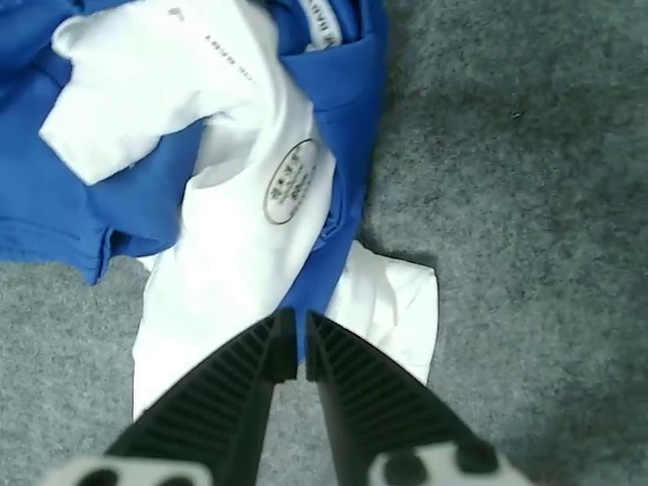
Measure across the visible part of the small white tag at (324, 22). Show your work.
Physical size ~ 1.0 cm
Edges: (309, 25), (337, 21)
Size in the image = sqrt((337 - 309)**2 + (25 - 21)**2) = 28 px
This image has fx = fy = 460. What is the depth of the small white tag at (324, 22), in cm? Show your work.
Distance = focal length * physical size / size in the image = 460 * 1.0 / 28 = 16.4 cm
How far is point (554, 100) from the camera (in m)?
0.211
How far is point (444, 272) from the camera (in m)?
0.232
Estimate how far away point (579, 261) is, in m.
0.223
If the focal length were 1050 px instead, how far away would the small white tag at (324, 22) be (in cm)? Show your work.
Distance = focal length * physical size / size in the image = 1050 * 1.0 / 28 = 37.5 cm
